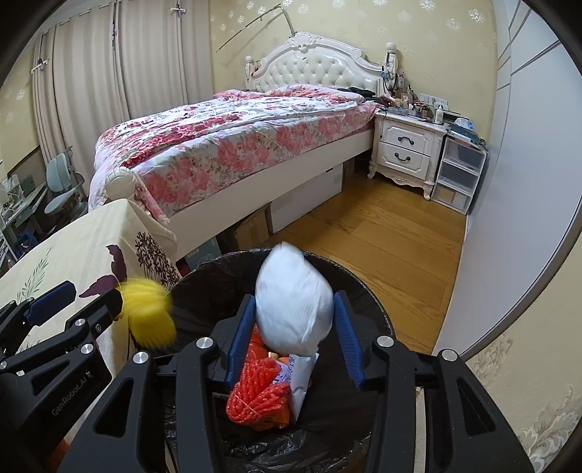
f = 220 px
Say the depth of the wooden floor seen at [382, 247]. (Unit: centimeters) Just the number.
111.0
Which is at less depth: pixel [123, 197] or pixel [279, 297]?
pixel [279, 297]
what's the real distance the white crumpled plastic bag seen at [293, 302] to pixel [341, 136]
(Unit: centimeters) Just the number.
130.9
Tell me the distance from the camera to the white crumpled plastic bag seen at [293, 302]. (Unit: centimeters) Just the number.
10.2
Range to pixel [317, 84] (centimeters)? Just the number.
180.0
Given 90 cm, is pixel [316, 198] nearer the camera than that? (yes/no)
No.
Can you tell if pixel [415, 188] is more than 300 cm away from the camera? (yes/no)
No.
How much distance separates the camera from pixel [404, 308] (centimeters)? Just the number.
83.1
